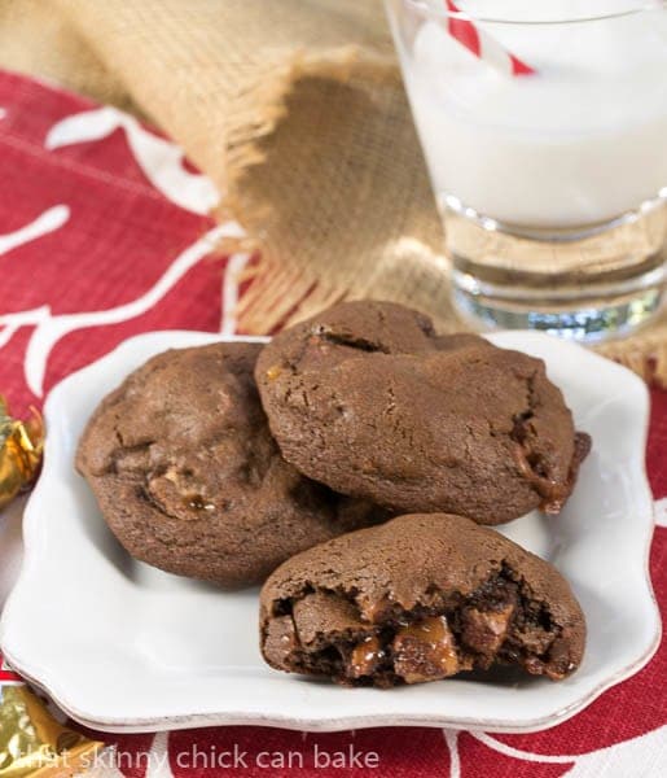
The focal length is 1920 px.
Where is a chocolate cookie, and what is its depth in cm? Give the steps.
Position in the image: (418, 414)
Edge pixels: (258, 365), (576, 466)
Size in the image = sqrt((576 - 258)^2 + (466 - 365)^2) = 334 px
Physical size ≈ 7.3 cm
Distance = focal length * physical size / size in the image = 1920 * 7.3 / 334 = 42.0 cm
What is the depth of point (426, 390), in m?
0.42
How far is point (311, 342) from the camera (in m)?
0.43
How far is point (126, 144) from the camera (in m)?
0.59
